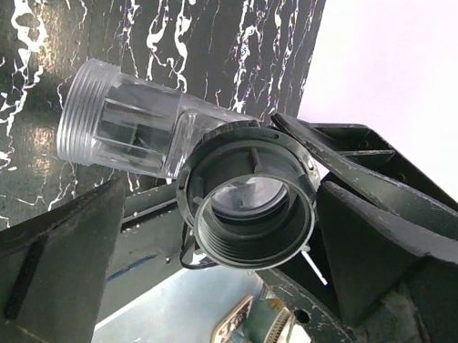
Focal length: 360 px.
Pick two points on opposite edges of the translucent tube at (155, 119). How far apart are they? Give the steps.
Actual size ≈ 5.0 cm
Edges: (137, 173), (166, 88)
Size in the image = √((166 − 137)² + (173 − 88)²) = 90 px
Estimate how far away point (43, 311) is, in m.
0.080
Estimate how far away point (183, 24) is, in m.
0.391
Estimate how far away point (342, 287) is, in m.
0.112
